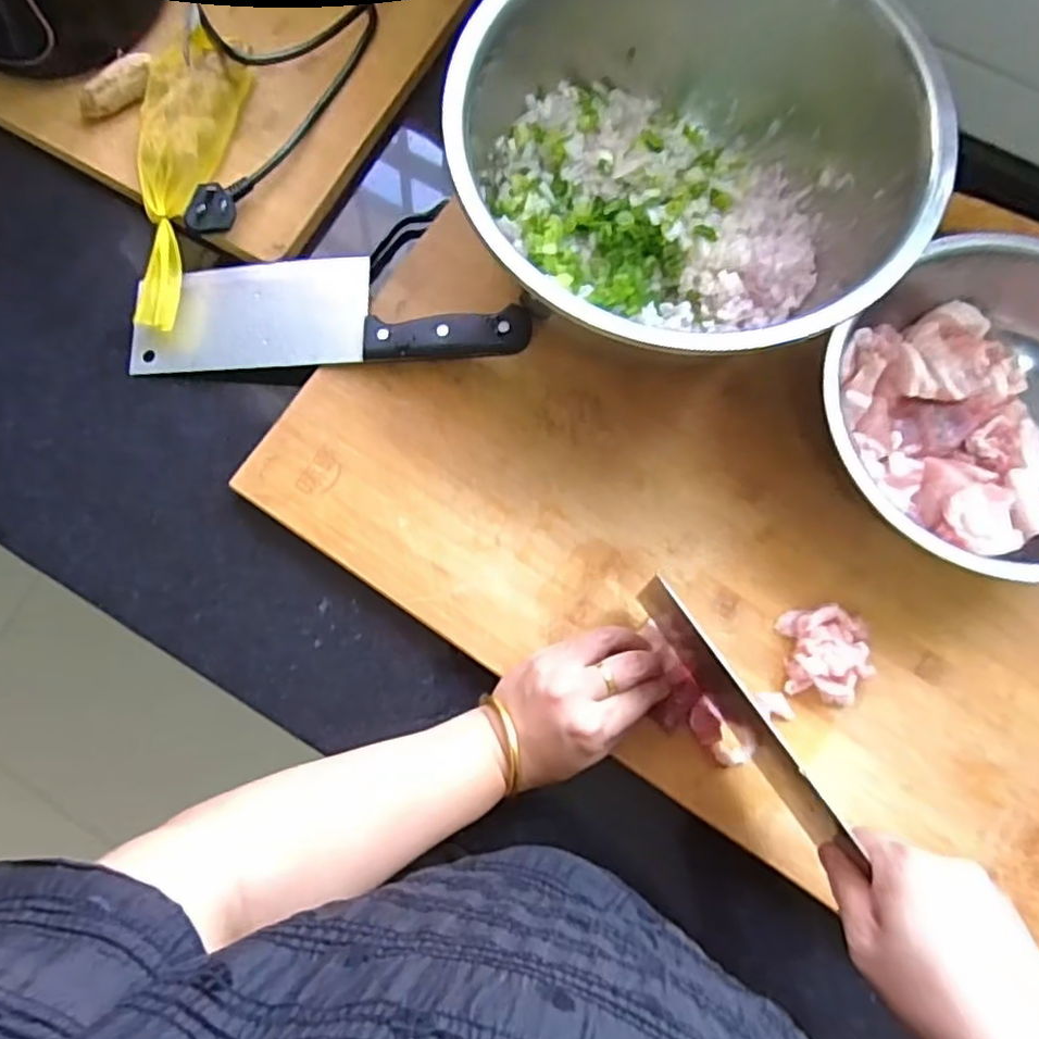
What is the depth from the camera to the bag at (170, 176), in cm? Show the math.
Edges: (223, 54), (136, 325)
True size parallel to the image plane ~ 20.5 cm
Size in the image = sqrt((223 - 136)**2 + (325 - 54)**2) = 285 px
Focal length ~ 700 px
Distance from the camera = focal length * true size / size in the image = 700 * 20.5 / 285 = 50.4 cm
